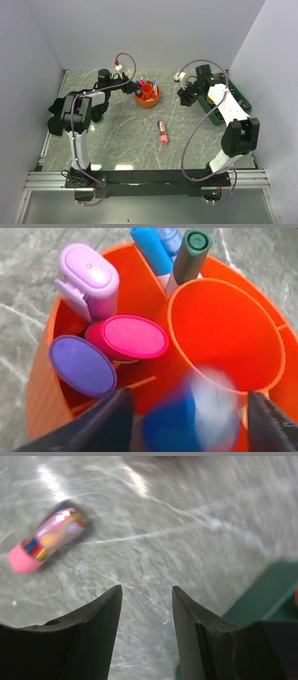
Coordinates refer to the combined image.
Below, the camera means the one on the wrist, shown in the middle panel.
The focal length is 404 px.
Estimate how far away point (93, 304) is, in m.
0.149
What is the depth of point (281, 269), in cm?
43.3
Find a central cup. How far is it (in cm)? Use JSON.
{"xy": [222, 335], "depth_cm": 20.6}
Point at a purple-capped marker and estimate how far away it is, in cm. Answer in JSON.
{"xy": [81, 366], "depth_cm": 14.4}
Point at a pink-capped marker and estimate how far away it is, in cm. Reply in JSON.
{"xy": [129, 338], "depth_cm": 15.0}
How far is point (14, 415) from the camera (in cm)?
23.8
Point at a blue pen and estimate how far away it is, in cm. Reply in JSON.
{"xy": [150, 245], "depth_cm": 20.5}
